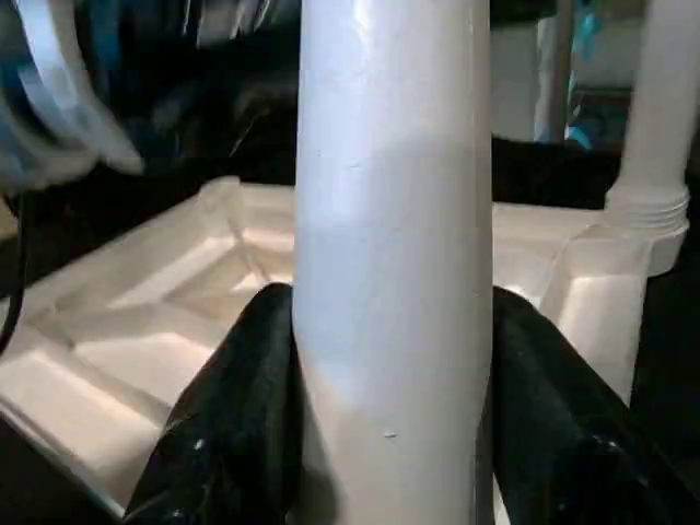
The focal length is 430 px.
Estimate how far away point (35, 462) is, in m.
0.25
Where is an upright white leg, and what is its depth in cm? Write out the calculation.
Position in the image: (392, 251)
Opposite edges: (295, 262), (491, 262)
Apparent size = 491 - 295 = 196 px
True size ≈ 3.8 cm
Distance from the camera = focal length × true size / apparent size = 430 × 3.8 / 196 = 8.3 cm
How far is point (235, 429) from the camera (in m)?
0.06
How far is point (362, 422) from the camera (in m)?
0.08
